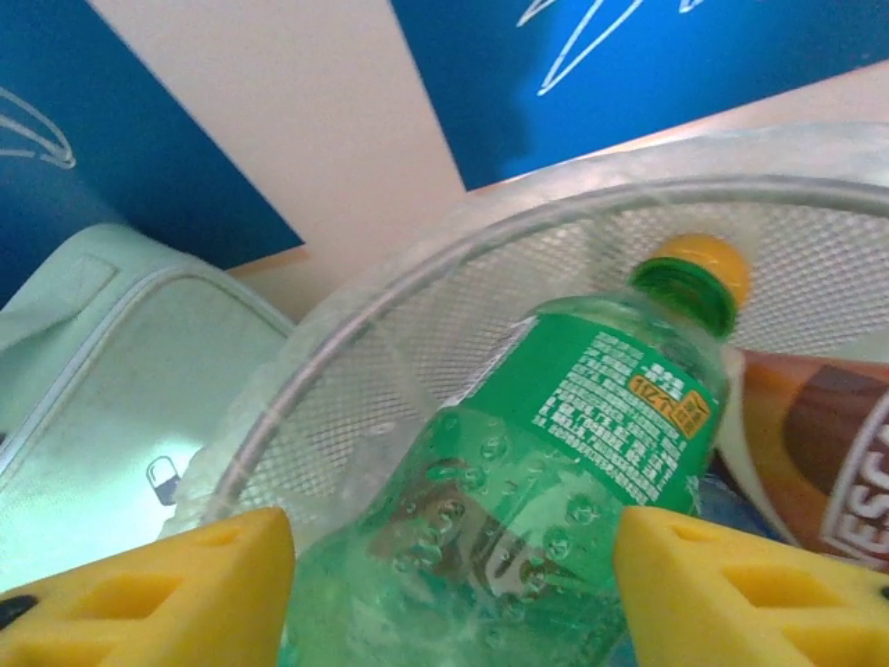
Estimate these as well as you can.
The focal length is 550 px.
Query: If the arm carries something sideways from the green plastic bottle at (474, 563) to the yellow ribbed cap at (704, 250), which direction does it move across the picture, right or left?
Result: Right.
Query: Quick one: tapping the green plastic bottle at (474, 563) to move it farther from the yellow ribbed cap at (704, 250). right or left side, as seen in the image?
Result: Right.
